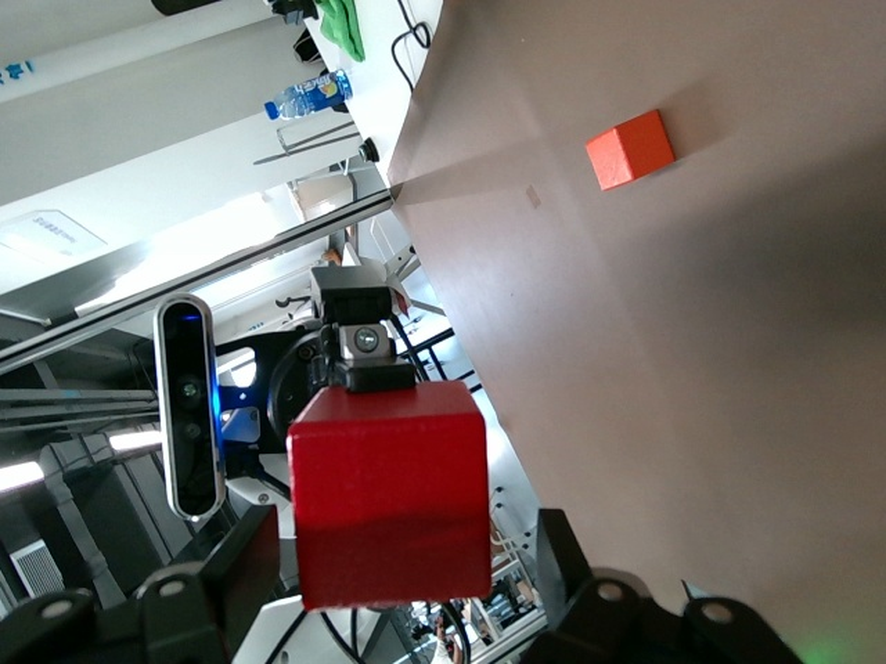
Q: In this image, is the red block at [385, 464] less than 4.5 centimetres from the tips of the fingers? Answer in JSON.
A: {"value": true}
